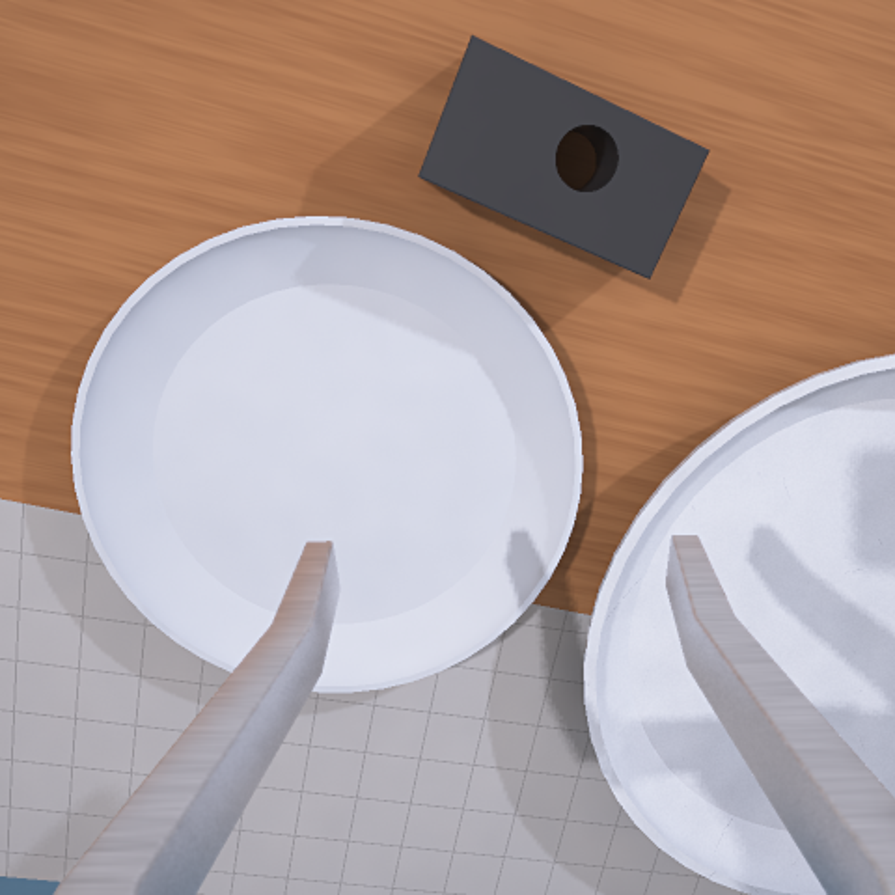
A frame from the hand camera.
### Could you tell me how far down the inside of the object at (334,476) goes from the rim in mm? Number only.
10

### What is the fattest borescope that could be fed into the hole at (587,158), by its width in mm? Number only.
16

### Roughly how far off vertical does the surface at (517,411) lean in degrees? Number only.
68

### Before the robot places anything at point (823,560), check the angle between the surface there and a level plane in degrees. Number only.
0

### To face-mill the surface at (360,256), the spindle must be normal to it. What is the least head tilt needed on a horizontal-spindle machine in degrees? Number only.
63

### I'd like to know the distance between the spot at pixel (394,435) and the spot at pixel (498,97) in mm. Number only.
102

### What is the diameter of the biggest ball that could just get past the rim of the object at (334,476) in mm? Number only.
144

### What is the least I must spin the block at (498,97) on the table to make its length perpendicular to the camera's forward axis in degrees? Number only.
22

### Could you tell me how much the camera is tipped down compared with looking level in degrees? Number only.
72

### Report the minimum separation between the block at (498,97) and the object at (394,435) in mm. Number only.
14

